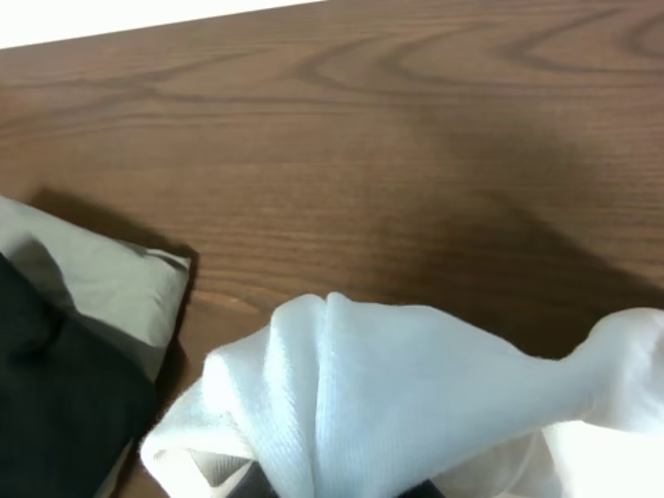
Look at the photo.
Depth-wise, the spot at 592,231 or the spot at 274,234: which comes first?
the spot at 592,231
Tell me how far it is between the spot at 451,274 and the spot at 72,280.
about 29.4 centimetres
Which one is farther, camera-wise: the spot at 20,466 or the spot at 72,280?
the spot at 72,280
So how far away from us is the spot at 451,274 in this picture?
about 33.5 centimetres
